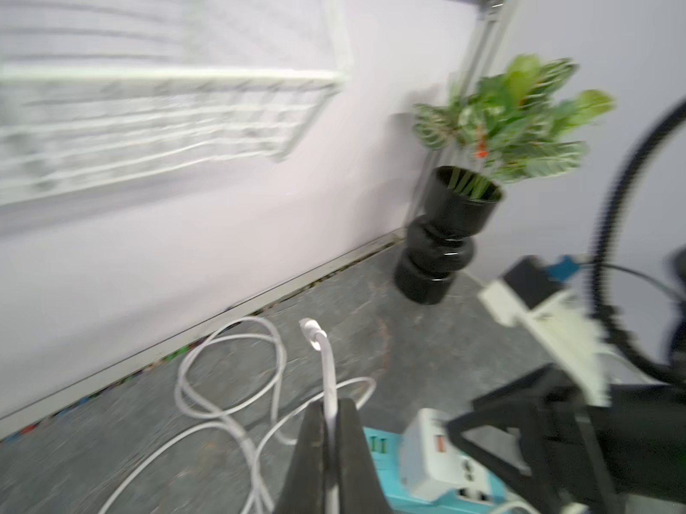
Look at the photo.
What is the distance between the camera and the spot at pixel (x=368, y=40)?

Around 13.2 in.

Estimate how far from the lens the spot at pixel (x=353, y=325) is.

Around 16.3 in.

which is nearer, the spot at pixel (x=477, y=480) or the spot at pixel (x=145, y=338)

The spot at pixel (x=477, y=480).

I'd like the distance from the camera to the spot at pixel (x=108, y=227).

Around 9.8 in.

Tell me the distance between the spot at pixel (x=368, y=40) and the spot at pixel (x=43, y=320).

Around 17.0 in.

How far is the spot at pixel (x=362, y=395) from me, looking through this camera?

Around 13.5 in.

